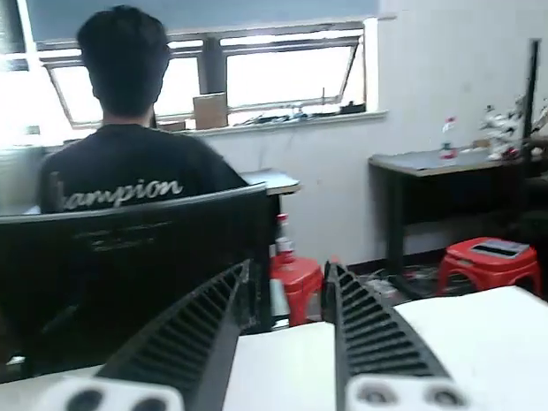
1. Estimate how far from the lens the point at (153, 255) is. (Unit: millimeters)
About 641 mm.
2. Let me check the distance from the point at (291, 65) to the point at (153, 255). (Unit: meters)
About 1.640 m.
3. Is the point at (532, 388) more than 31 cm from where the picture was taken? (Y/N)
Y.
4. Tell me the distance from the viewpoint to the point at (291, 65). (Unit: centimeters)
About 204.8 cm.
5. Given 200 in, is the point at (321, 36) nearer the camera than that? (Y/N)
Y.
